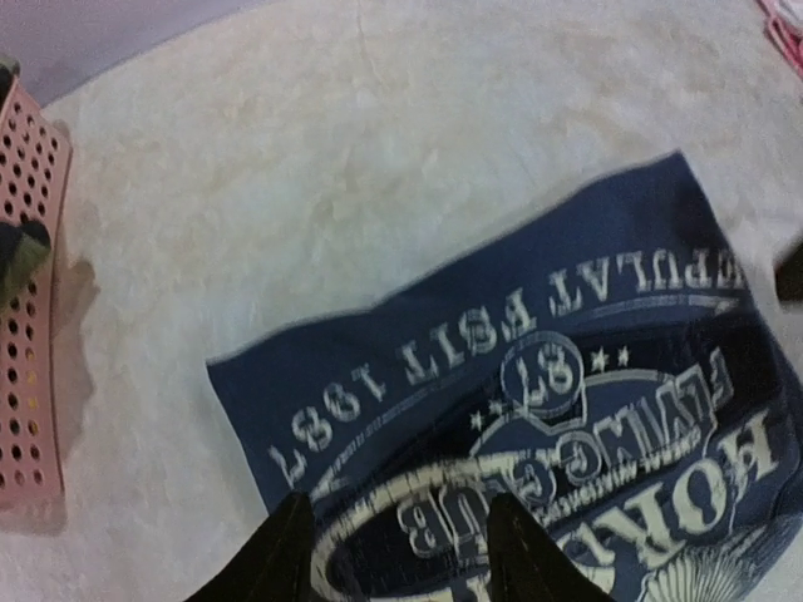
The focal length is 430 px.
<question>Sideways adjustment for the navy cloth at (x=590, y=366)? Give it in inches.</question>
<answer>3 in to the right</answer>
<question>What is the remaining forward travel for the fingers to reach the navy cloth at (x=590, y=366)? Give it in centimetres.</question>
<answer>8 cm</answer>
